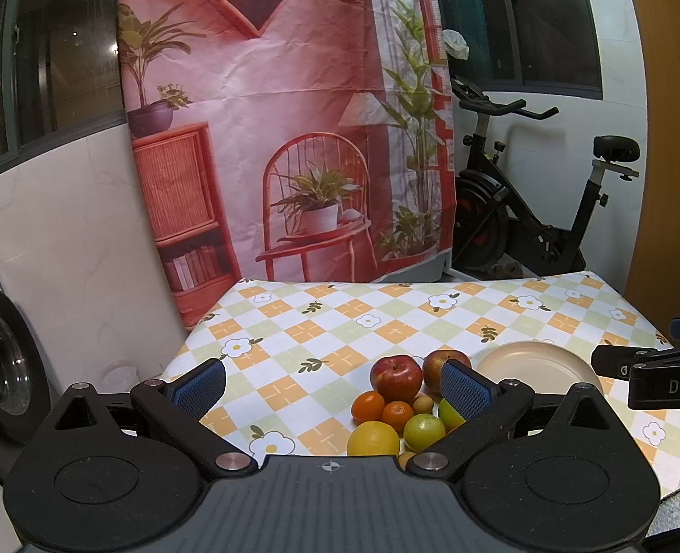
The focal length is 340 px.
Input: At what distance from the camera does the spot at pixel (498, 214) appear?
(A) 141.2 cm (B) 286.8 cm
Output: A
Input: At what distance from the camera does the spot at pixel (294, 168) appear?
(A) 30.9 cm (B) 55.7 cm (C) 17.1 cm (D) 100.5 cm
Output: D
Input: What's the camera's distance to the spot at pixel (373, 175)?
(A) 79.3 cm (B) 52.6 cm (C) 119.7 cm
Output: C
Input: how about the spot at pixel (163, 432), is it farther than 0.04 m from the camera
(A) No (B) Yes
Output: B
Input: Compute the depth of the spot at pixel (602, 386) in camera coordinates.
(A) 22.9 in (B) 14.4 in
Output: B
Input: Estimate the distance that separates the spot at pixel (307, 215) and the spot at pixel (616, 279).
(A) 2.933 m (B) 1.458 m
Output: B
